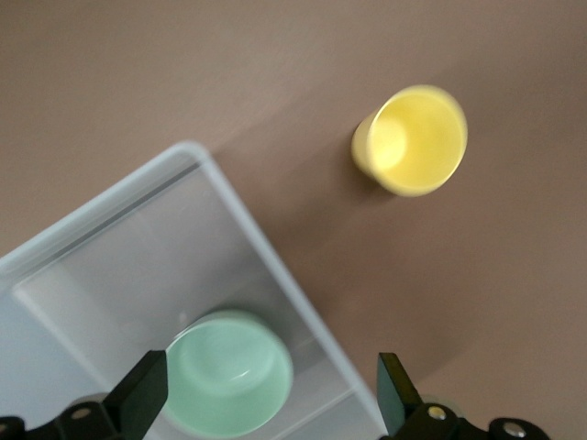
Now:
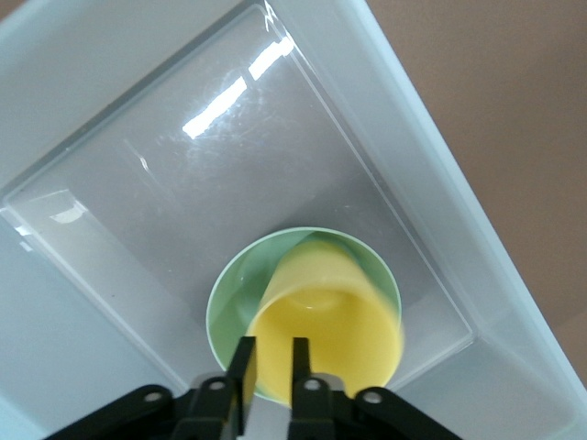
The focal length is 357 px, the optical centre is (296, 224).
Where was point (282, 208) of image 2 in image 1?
[217, 297]
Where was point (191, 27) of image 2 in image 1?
[158, 185]
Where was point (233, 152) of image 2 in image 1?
[184, 259]
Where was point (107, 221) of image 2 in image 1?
[90, 300]
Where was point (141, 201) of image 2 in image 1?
[116, 288]
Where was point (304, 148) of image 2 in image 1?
[233, 258]
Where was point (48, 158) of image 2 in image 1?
[52, 257]
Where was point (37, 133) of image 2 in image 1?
[50, 251]
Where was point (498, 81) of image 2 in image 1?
[368, 220]
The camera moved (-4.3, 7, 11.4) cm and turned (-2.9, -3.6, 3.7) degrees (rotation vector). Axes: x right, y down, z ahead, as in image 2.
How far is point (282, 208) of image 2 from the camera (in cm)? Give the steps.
In image 1: (217, 297)
Lens distortion: small
Without the rotation = (217, 297) rotated by (2.9, 3.6, -3.7) degrees = (245, 282)
Disparity in y = 282 - 208 = 74 px
Pixels from centre = 282 - 224 = 58 px
Depth = (focal length * move down - pixels from centre * move ahead) / disparity = (357 * 7 - 58 * 11.4) / 74 = (2499 - 661.2) / 74 = 1837.8 / 74 = 24.8 cm
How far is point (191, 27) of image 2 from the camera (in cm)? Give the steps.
In image 1: (158, 185)
Lens distortion: small
Without the rotation = (158, 185) rotated by (2.9, 3.6, -3.7) degrees = (180, 176)
Disparity in y = 176 - 27 = 149 px
Pixels from centre = 176 - 224 = -48 px
Depth = (focal length * move down - pixels from centre * move ahead) / disparity = (357 * 7 - (-48) * 11.4) / 149 = (2499 - (-547.2)) / 149 = 3046.2 / 149 = 20.4 cm
